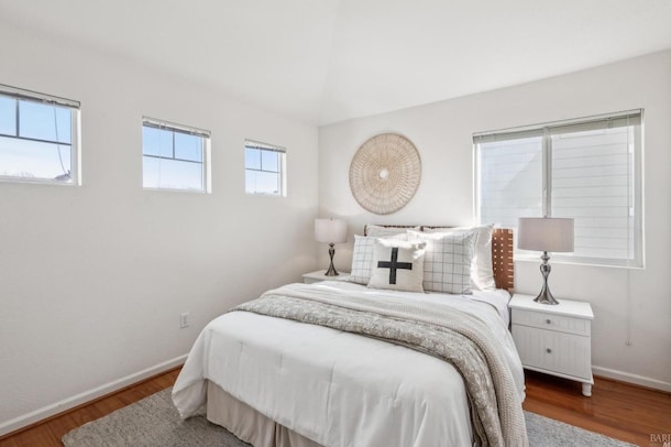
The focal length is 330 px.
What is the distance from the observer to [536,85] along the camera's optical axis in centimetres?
271

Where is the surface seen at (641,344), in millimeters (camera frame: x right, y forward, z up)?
(2161, 2350, -848)

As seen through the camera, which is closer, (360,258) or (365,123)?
(360,258)

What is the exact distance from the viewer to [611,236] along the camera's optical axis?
250cm

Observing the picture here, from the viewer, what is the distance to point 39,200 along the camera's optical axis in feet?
6.75

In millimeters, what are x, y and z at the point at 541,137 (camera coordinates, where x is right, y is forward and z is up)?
(1709, 2746, 716)

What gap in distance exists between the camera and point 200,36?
247cm

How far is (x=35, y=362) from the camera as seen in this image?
6.72 ft

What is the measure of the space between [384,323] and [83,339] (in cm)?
203

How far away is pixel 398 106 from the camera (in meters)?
3.39

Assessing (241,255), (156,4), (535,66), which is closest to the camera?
(156,4)

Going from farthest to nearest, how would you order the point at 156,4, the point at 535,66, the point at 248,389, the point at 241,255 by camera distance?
the point at 241,255 → the point at 535,66 → the point at 156,4 → the point at 248,389

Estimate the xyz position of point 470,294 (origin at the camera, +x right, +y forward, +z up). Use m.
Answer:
(0.98, 2.43, -0.52)

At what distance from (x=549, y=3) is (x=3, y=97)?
11.1 feet

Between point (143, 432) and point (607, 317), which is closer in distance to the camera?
point (143, 432)

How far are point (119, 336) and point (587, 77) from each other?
3.97 meters

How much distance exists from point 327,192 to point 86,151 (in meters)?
2.40

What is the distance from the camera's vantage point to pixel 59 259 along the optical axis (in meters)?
2.14

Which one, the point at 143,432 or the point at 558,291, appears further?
the point at 558,291

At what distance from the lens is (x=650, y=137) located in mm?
2306

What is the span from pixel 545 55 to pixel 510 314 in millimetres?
1933

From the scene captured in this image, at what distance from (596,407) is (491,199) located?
1.66 m

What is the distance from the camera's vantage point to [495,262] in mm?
2823
